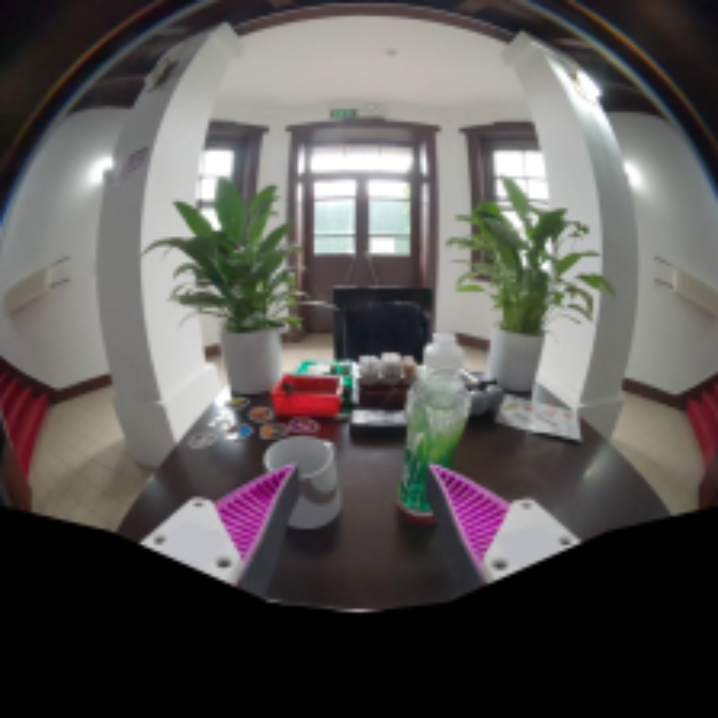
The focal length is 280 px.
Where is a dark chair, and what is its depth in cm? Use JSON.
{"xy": [379, 322], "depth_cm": 110.3}
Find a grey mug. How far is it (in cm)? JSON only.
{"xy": [309, 479], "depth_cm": 27.4}
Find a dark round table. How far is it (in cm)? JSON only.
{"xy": [370, 552], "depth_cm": 27.5}
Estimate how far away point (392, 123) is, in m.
2.361
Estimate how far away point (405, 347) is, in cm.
110.2
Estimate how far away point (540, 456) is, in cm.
40.6
